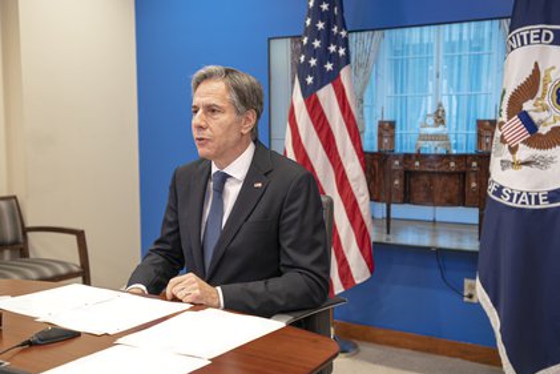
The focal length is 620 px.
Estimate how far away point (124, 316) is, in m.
1.470
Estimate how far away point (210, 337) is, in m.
1.324
